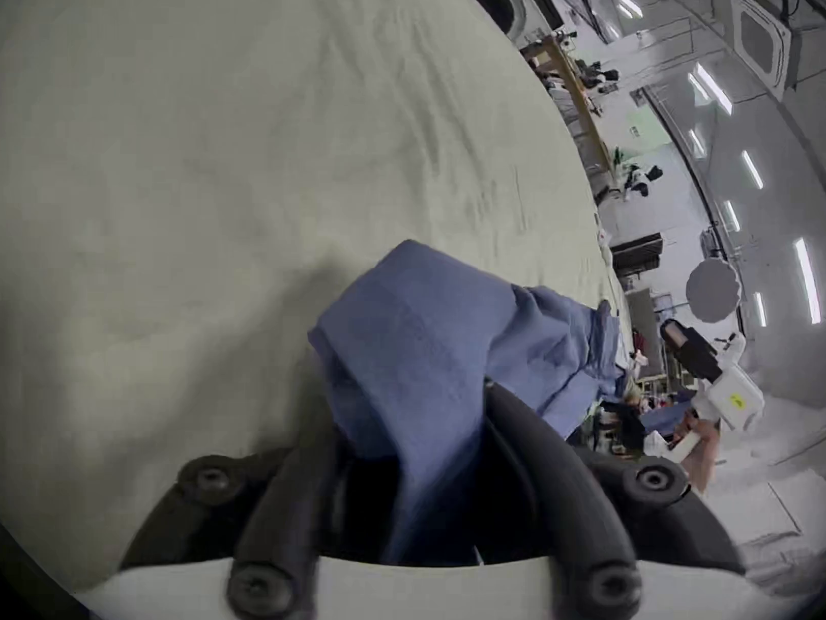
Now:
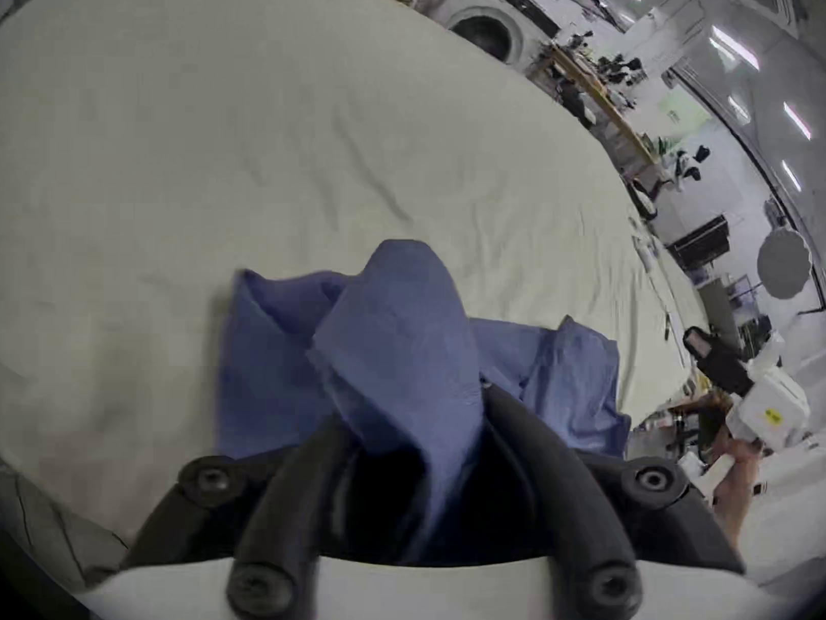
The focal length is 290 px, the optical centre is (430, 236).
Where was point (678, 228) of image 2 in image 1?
[615, 235]
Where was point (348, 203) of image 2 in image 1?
[426, 128]
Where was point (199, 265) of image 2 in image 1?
[270, 154]
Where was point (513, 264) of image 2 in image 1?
[535, 230]
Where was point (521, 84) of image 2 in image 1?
[525, 68]
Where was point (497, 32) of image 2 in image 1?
[498, 7]
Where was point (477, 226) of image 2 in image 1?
[512, 187]
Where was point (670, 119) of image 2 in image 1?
[631, 134]
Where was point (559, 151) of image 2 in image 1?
[550, 137]
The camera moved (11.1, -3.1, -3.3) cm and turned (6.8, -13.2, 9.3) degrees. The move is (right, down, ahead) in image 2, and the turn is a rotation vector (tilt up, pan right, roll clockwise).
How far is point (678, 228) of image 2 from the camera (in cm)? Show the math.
In image 1: (615, 235)
Lens distortion: too large to triangulate
Depth ≈ 362.2 cm
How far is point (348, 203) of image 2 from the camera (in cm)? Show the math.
In image 1: (426, 128)
Lens distortion: small
Corrected for the turn = (426, 128) rotated by (-6.8, 13.2, -9.3) degrees = (478, 161)
Disparity in x = 478 - 348 = 130 px
Pixels from centre = 478 - 430 = 48 px
Depth = (focal length · move right - pixels from centre · move ahead) / disparity = (290 · 11.1 - 48 · (-3.3)) / 130 = (3219 - (-158.4)) / 130 = 3377.4 / 130 = 26.0 cm
